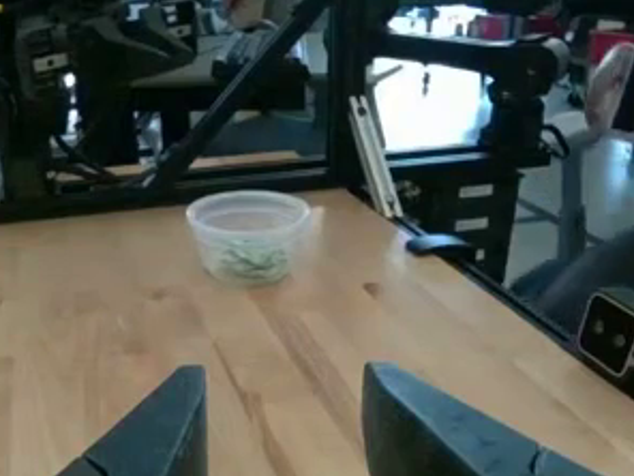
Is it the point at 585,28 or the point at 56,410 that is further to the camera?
the point at 585,28

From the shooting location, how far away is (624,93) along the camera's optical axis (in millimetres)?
824

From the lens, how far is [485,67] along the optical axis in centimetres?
89.1

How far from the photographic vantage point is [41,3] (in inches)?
23.90

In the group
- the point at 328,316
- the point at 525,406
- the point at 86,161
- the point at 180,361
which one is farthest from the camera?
the point at 86,161

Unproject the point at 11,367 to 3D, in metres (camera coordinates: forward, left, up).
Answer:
(0.448, 0.209, -0.089)

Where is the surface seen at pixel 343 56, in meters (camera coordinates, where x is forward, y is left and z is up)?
(0.789, -0.026, 0.200)

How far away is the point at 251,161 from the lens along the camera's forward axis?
2.852ft

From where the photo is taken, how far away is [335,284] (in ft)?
1.936

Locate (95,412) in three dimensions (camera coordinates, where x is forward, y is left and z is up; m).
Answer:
(0.408, 0.136, -0.107)

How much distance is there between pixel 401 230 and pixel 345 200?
10.1cm

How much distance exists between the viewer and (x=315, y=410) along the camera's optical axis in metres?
0.423

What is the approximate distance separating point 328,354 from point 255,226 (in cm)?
18.3

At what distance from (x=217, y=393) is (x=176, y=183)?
1.286ft

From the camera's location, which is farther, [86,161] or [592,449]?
[86,161]

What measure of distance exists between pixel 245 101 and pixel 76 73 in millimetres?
236

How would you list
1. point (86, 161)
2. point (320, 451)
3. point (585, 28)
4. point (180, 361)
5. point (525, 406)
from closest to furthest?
point (320, 451)
point (525, 406)
point (180, 361)
point (86, 161)
point (585, 28)

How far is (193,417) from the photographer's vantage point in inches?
3.30

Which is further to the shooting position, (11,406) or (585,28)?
(585,28)

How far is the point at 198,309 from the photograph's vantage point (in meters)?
0.536

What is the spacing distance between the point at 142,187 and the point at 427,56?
408 millimetres

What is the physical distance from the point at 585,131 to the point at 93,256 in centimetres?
62.4

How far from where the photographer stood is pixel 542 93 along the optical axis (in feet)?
2.899
